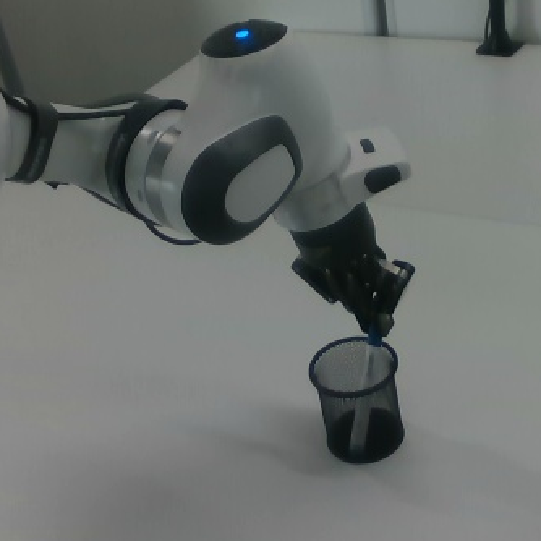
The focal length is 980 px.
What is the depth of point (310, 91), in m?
0.782
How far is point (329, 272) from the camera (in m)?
0.931
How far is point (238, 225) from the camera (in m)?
0.755
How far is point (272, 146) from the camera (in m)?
0.752
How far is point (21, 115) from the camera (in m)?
0.722
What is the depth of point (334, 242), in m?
0.873
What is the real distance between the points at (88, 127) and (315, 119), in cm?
18.0
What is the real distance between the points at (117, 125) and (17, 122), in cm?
9.2
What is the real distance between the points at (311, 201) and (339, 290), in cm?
14.7
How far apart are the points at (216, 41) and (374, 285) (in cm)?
29.7
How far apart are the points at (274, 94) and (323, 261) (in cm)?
18.6
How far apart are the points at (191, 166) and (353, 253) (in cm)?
20.9
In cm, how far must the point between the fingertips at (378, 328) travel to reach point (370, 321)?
1.1
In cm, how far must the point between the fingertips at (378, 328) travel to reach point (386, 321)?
3.2
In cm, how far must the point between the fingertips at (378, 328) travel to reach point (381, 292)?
5.4
